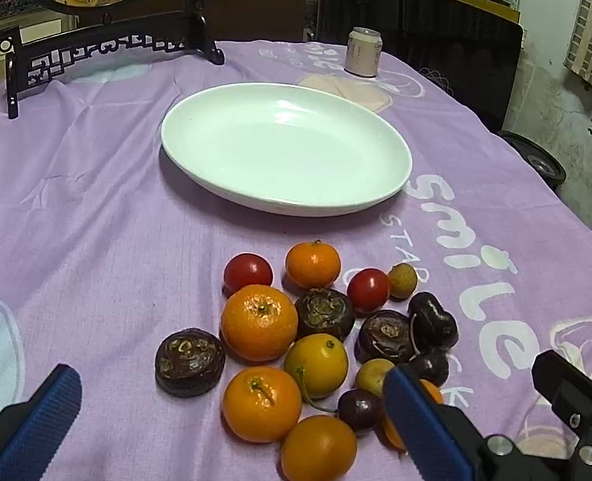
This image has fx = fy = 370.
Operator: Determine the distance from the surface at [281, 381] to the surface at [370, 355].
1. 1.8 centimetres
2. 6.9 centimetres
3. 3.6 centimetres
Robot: 2
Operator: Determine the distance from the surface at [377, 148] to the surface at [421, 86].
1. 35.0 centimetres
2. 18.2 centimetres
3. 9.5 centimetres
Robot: 1
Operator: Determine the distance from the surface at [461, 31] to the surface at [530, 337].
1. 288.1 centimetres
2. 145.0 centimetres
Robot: 2
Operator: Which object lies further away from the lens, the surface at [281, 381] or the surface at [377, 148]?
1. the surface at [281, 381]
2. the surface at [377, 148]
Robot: 2
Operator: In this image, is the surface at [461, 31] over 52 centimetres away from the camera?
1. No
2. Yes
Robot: 2
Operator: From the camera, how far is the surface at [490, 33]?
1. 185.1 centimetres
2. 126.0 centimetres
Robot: 2
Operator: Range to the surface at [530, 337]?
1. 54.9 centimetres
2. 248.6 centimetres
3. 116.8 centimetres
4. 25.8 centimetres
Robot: 4
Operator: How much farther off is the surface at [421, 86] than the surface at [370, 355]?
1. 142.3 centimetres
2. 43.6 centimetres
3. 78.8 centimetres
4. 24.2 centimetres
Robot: 2
